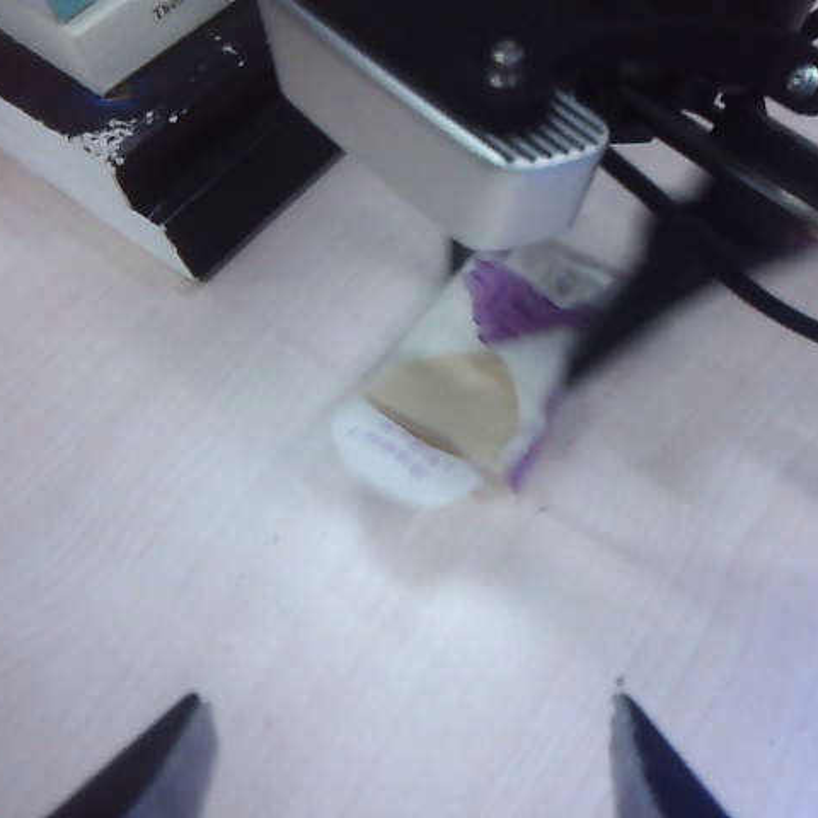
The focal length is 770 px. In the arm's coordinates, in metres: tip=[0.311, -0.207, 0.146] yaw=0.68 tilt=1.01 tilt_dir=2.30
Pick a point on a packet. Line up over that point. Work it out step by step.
Packet: pixel (484, 392)
Where the gripper would land: (476, 784)
Gap right in the image ≈ 0.001 m
Gap up in the image ≈ 0.106 m
Image right, in the arm's axes = (cos(yaw), sin(yaw)) = (cos(0.68), sin(0.68)) = (0.778, 0.629)
Image up, in the arm's axes = (-sin(yaw), cos(yaw)) = (-0.629, 0.778)
Move = gap right × image right + gap up × image up = 0.001 × (0.778, 0.629) + 0.106 × (-0.629, 0.778) = (-0.066, 0.083) m
Goal = tip + move = (0.311, -0.207) + (-0.066, 0.083) = (0.245, -0.124) m
Length of the move = √((-0.066)² + 0.083²) = 0.106 m
Lined up before moving (within 0.02 m)? 0.106 ≥ 0.02, so no
